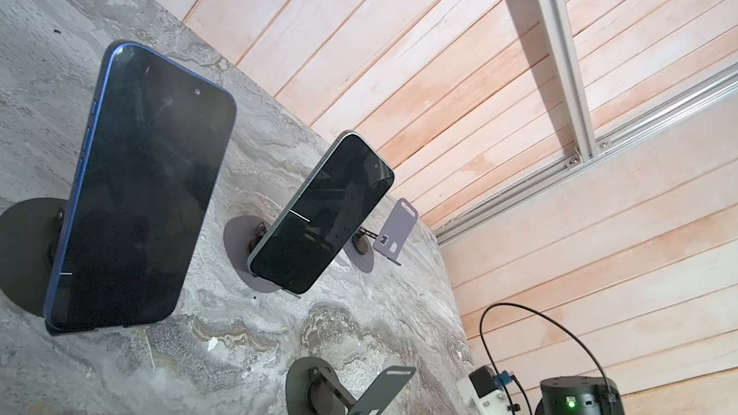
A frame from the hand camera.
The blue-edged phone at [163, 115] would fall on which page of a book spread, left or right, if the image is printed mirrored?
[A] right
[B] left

[A]

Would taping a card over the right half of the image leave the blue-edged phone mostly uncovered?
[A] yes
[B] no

[A]

